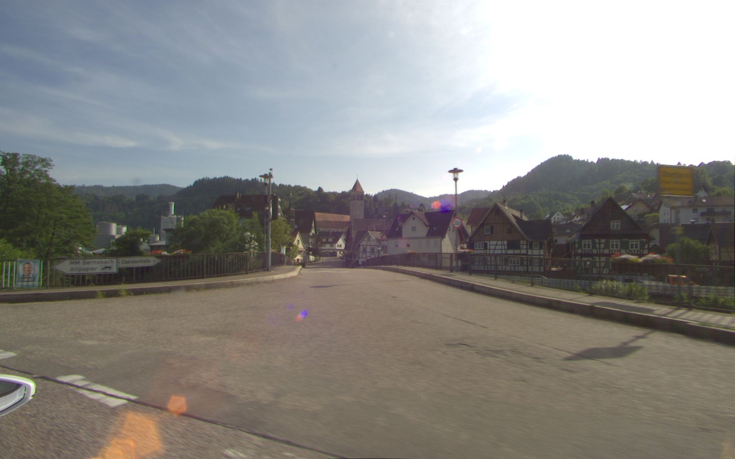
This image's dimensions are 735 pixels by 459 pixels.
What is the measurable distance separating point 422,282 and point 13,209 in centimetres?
6961

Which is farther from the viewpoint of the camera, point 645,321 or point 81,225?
point 81,225

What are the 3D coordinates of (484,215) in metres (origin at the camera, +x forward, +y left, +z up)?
(66.23, -20.45, 3.54)

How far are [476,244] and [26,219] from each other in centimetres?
7555

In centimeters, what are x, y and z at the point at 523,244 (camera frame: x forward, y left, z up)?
(5973, -2466, -125)

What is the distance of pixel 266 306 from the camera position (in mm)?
9044

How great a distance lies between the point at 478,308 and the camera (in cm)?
903

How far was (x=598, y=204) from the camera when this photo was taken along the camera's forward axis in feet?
184

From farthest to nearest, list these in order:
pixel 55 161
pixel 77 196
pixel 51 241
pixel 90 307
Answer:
pixel 55 161, pixel 77 196, pixel 51 241, pixel 90 307

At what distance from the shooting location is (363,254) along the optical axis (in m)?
78.0

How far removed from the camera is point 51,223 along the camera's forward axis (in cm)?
6170

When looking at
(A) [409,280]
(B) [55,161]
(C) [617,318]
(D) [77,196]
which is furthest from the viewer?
(B) [55,161]

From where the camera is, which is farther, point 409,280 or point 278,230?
point 278,230

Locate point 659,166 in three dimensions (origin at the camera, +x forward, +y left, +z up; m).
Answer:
(7.98, -6.18, 1.44)

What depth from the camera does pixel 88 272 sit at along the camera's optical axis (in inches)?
479

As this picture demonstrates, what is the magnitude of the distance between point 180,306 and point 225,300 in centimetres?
122

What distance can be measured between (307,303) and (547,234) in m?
56.6

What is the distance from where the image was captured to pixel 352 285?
14.1 metres

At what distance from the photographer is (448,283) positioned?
48.4 feet

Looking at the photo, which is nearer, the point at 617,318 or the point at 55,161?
the point at 617,318

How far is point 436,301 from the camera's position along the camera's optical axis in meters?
10.1

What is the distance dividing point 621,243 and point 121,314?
6167 cm

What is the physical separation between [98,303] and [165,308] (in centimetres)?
252
